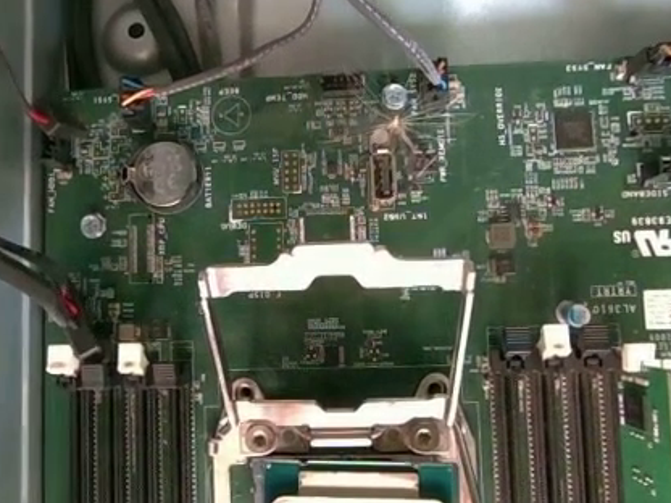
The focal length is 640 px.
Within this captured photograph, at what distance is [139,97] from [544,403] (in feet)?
0.469

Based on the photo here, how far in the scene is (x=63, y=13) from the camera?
214 mm

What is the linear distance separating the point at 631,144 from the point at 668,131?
11 mm

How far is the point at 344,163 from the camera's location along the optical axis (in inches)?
7.69

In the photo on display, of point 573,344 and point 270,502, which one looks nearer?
point 270,502

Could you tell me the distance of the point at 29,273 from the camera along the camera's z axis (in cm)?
14.1

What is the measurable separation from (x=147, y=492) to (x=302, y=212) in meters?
0.095

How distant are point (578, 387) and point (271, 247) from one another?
3.74 inches

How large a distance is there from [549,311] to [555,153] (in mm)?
47

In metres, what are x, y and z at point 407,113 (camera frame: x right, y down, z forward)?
(0.021, -0.041, 0.195)

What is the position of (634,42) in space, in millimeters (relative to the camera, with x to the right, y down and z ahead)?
(96, -67, 214)

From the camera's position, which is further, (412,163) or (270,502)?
(412,163)

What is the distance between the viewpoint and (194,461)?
186mm

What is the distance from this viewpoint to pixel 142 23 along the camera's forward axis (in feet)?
0.700

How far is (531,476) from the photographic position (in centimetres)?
18.4

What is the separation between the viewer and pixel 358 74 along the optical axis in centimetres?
19.4

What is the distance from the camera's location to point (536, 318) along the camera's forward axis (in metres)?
0.191

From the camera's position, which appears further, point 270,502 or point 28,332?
point 28,332

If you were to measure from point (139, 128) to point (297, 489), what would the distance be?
4.53 inches

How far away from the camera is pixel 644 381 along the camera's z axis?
6.61 inches

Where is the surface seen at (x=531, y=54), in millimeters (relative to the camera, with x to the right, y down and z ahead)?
(63, -64, 214)
